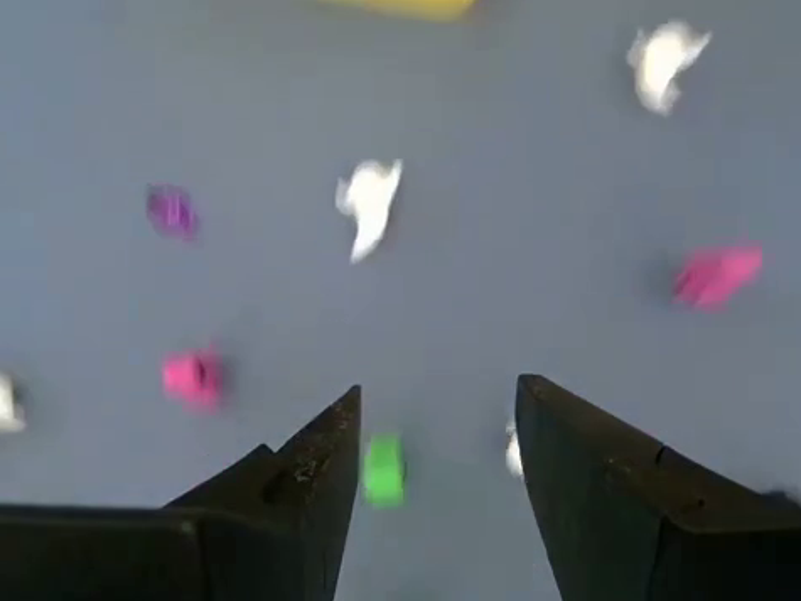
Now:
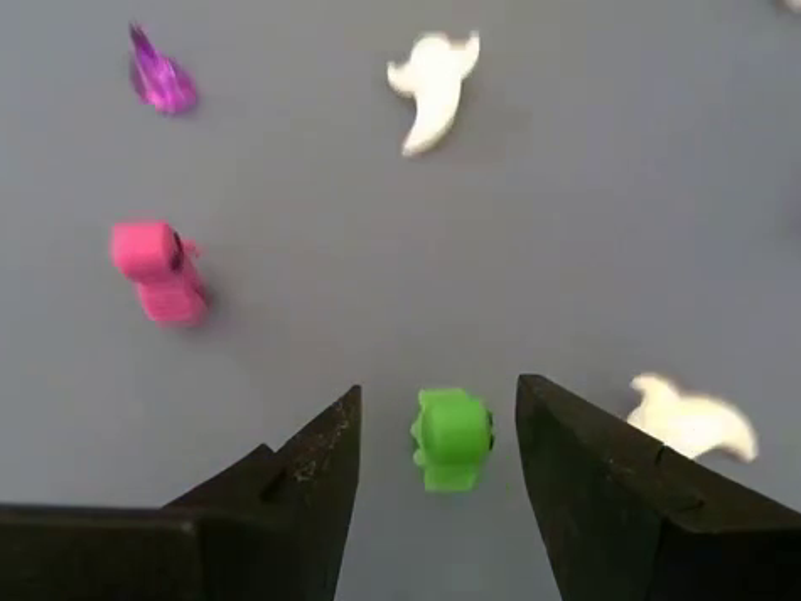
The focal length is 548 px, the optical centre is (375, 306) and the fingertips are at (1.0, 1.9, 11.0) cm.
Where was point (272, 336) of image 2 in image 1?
[270, 403]
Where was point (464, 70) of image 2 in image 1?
[389, 194]
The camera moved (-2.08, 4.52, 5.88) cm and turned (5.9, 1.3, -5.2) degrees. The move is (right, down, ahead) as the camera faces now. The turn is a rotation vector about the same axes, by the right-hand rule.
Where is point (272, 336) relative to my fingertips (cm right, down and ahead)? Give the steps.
In image 1: (270, 403)
Lens distortion: small
Without the rotation = (270, 403) rotated by (-5.9, -1.3, 5.2) degrees = (243, 452)
Parallax in y = 452 - 336 = 116 px
Pixels from centre = 452 - 306 = 146 px
Depth = (focal length * move down - pixels from centre * move ahead) / parallax = (548 * 4.52 - 146 * 5.88) / 116 = (2476.96 - 858.48) / 116 = 1618.48 / 116 = 14.0 cm
Right of the camera = (x - centre x) * depth / focal length = (272 - 375) * 14.0 / 548 = -2.6 cm
Down from the camera = (y - centre y) * depth / focal length = (336 - 306) * 14.0 / 548 = 0.8 cm
From the fingertips = (right, down, depth) - fingertips = (-2.6, 0.8, 14.0) - (1.0, 1.9, 11.0) = (-3.6, -1.1, 3.0) cm
Between the fingers? no
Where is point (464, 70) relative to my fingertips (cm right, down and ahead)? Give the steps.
In image 1: (389, 194)
Lens distortion: small
Without the rotation = (389, 194) rotated by (-5.9, -1.3, 5.2) degrees = (384, 253)
Parallax in y = 253 - 70 = 183 px
Pixels from centre = 253 - 306 = -53 px
Depth = (focal length * move down - pixels from centre * move ahead) / parallax = (548 * 4.52 - (-53) * 5.88) / 183 = (2476.96 - (-311.64)) / 183 = 2788.6 / 183 = 15.2 cm
Right of the camera = (x - centre x) * depth / focal length = (464 - 375) * 15.2 / 548 = 2.5 cm
Down from the camera = (y - centre y) * depth / focal length = (70 - 306) * 15.2 / 548 = -6.5 cm
From the fingertips = (right, down, depth) - fingertips = (2.5, -6.5, 15.2) - (1.0, 1.9, 11.0) = (1.5, -8.4, 4.2) cm
Between the fingers? no
